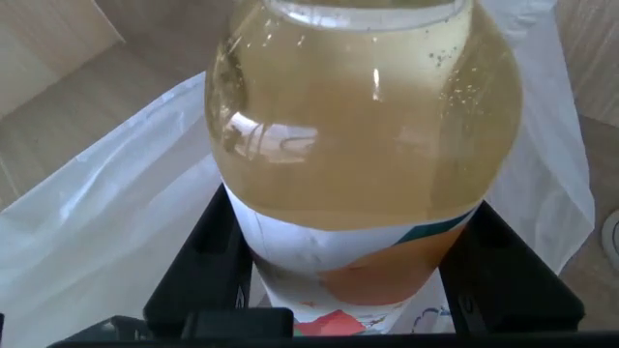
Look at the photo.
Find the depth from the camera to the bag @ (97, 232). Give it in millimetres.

Roughly 182 mm.

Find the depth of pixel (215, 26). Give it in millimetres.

Roughly 433 mm.

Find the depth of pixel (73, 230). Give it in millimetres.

Roughly 175 mm.

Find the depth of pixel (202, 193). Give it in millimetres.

Roughly 202 mm.

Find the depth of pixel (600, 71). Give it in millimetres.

Roughly 211 mm.

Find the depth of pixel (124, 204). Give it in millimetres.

Roughly 183 mm.

